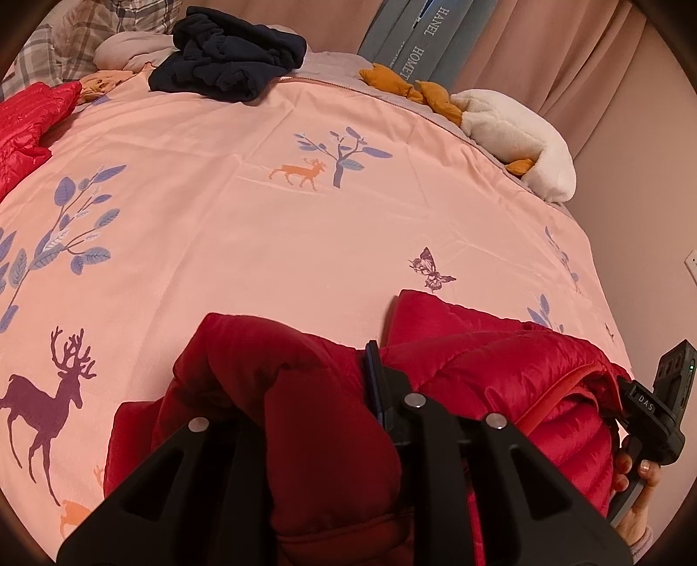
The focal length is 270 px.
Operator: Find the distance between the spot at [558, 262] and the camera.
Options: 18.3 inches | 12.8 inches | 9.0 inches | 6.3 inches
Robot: 18.3 inches
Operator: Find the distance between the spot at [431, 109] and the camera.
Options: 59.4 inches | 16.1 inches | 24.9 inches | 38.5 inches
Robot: 24.9 inches
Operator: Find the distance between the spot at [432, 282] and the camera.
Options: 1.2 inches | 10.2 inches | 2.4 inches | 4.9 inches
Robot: 10.2 inches
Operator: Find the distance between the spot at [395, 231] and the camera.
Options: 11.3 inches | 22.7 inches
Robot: 11.3 inches
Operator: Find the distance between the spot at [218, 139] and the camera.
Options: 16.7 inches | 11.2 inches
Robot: 11.2 inches
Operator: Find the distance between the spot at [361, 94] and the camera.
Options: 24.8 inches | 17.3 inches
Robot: 17.3 inches
